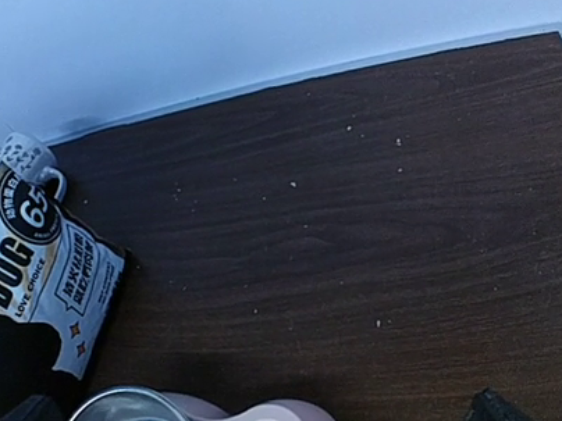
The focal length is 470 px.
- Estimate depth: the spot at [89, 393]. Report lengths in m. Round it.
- Looks like 0.40 meters.
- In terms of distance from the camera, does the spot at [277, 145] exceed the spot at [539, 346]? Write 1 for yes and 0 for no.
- 1
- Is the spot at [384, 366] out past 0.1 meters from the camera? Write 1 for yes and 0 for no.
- 1
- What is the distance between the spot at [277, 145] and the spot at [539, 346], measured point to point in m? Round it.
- The distance is about 0.33 meters.
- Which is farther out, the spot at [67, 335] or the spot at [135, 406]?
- It's the spot at [67, 335].
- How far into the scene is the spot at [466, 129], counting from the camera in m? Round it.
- Approximately 0.44 meters.
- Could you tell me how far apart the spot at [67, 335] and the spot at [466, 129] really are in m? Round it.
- Straight line: 0.42 meters.
